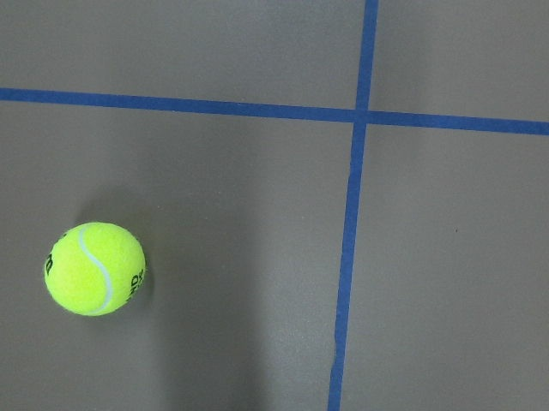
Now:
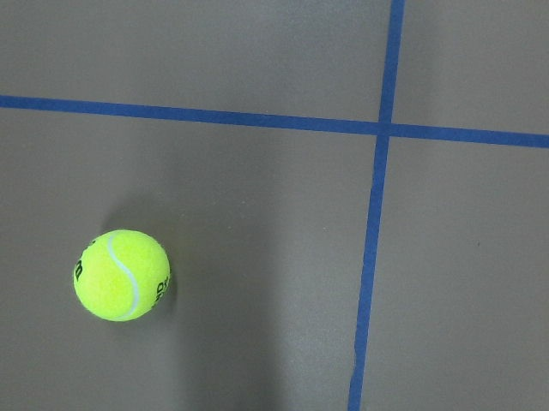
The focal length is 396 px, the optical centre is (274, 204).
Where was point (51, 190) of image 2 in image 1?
[20, 183]
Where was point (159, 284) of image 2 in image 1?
[134, 277]
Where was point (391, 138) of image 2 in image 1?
[368, 125]
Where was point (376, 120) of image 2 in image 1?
[353, 107]
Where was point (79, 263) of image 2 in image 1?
[49, 256]
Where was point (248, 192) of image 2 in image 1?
[224, 182]
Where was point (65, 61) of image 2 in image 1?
[33, 49]
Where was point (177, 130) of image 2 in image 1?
[150, 120]
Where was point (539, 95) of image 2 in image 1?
[514, 81]
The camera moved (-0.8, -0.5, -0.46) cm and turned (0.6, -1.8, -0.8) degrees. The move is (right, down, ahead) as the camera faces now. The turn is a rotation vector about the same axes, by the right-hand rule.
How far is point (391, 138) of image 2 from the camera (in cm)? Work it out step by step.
Same point in image 1: (368, 125)
Lens distortion: small
With the camera's turn undone = (368, 125) rotated by (-0.6, 1.8, 0.8) degrees = (382, 130)
Disparity in x = 382 - 391 = -9 px, too small to triangulate
Depth ~ 31.5 cm
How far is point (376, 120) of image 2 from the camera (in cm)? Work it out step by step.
Same point in image 1: (353, 107)
Lens distortion: small
With the camera's turn undone = (353, 107) rotated by (-0.6, 1.8, 0.8) degrees = (367, 112)
Disparity in x = 367 - 376 = -9 px, too small to triangulate
Depth ~ 31.5 cm
